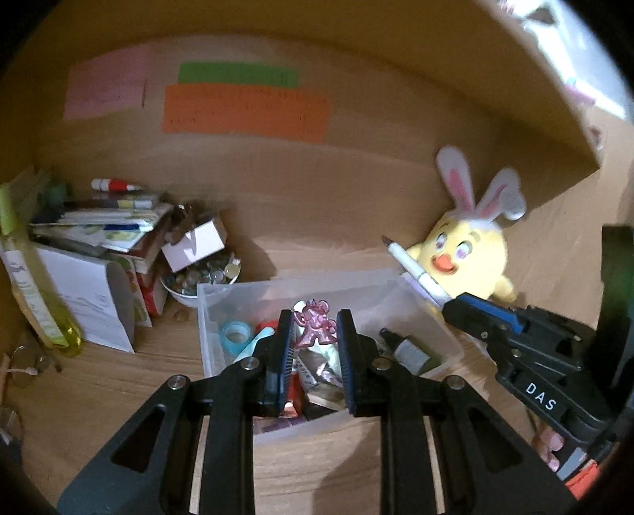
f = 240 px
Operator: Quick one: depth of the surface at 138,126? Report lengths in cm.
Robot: 20.9
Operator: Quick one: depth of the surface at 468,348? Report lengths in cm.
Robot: 32.4
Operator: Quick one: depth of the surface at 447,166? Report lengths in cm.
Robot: 31.9
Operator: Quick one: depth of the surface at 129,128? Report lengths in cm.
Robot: 20.4
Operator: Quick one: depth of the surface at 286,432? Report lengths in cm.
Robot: 13.7
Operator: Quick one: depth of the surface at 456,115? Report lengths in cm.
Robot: 28.6
